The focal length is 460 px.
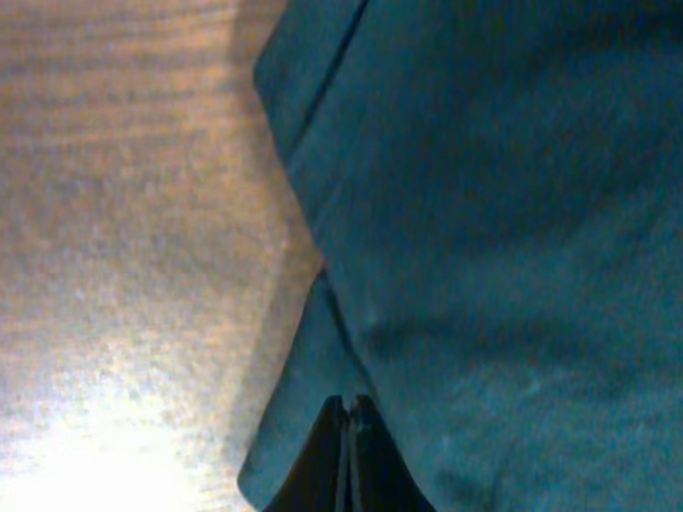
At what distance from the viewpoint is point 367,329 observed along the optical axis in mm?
129

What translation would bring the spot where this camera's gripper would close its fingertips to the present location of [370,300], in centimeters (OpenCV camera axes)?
(0.6, -2.1, 3.3)

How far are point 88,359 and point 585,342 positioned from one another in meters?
0.141

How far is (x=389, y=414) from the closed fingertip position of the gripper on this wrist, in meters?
0.043

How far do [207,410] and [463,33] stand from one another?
4.88 inches

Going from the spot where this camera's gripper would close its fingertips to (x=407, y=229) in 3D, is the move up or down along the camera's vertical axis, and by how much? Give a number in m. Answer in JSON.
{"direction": "up", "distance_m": 0.041}

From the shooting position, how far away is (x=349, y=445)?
7.1 cm

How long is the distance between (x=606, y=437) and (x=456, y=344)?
0.058m

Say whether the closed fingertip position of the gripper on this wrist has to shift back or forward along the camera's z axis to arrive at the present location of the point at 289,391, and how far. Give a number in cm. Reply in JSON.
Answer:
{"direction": "forward", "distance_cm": 3.8}

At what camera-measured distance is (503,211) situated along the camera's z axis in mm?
123

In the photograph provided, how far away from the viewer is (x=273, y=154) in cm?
12.1

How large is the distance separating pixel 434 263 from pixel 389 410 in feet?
0.149

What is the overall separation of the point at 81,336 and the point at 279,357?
0.178ft

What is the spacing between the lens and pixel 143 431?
0.444 feet

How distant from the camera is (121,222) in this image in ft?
0.402

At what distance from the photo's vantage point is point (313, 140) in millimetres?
120

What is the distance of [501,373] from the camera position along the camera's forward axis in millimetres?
132

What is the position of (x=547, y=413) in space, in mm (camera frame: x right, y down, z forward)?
(61, 47, 135)

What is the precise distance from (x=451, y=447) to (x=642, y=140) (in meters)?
0.102

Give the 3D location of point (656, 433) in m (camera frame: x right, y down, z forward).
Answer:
(0.097, 0.055, 0.139)

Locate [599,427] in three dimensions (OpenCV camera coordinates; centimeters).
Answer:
(7.9, 5.2, 13.7)

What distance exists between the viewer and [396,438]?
13.7 centimetres
